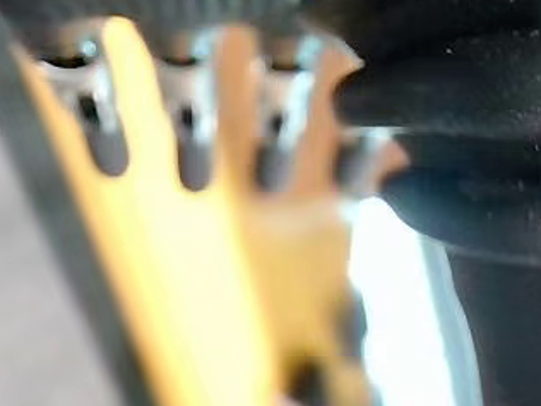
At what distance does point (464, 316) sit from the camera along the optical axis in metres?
0.093

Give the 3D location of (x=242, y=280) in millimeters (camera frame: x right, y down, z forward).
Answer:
(-32, 93, 616)

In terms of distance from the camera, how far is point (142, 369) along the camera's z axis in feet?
2.427

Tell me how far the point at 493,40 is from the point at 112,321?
0.706 meters

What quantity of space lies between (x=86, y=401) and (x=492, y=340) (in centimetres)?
67.5

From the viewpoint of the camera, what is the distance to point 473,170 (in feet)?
0.252

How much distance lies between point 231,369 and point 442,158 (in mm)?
553

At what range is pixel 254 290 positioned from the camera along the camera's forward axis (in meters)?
0.634

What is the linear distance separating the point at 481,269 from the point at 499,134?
0.89 inches

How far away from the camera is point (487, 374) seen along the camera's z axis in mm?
91

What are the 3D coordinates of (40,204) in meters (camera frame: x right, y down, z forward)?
(-0.287, 0.002, 0.636)

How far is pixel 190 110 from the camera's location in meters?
0.158

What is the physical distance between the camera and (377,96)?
0.266 feet

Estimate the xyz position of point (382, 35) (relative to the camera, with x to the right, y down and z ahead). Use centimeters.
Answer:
(1.5, -2.2, 7.9)

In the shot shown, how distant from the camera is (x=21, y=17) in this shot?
0.112 metres

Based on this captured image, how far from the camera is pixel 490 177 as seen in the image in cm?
7.5
